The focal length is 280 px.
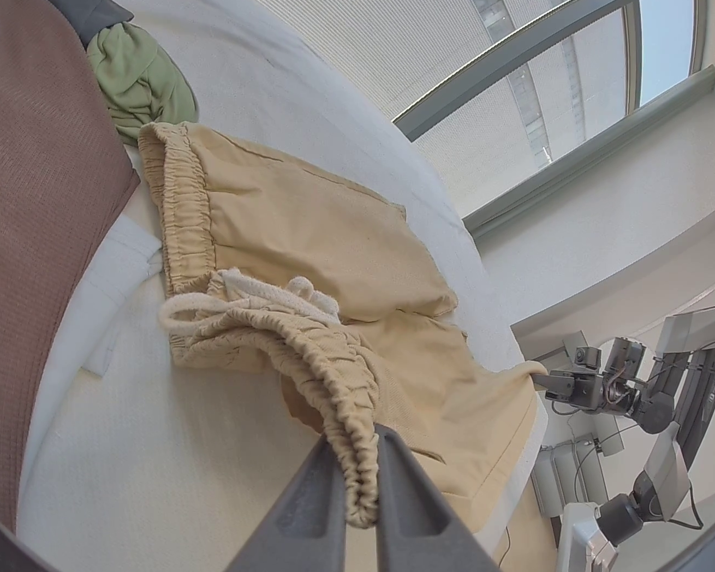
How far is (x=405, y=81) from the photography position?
1.163 meters

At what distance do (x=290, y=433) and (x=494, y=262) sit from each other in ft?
6.972

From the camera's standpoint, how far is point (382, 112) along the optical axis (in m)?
1.208

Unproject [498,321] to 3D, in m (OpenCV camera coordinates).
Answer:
(0.486, 0.122, 0.908)

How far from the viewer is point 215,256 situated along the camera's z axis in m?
0.164

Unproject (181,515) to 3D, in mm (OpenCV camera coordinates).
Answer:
(-84, 111, 98)

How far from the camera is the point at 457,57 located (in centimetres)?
108.0

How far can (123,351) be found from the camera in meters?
0.116

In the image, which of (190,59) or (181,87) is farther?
(190,59)

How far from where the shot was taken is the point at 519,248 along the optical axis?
6.161 feet

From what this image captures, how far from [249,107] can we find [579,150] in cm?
216.5

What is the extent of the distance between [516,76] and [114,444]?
1808 mm

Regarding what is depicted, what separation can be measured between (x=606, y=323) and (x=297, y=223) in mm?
2703

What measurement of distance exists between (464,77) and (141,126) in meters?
1.516

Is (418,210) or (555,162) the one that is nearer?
(418,210)

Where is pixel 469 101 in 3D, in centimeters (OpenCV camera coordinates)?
(58.3, -95.3, 123.9)

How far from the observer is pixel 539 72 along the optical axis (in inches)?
43.27

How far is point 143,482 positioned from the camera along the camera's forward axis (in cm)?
9.4

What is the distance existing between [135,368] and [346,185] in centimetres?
34.1

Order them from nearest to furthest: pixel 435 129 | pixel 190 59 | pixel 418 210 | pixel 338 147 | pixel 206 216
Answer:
1. pixel 206 216
2. pixel 190 59
3. pixel 338 147
4. pixel 418 210
5. pixel 435 129

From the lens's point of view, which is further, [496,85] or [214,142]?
[496,85]

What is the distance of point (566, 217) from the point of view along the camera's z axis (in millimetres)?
1684

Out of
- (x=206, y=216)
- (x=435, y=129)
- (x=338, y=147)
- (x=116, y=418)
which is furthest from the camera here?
(x=435, y=129)
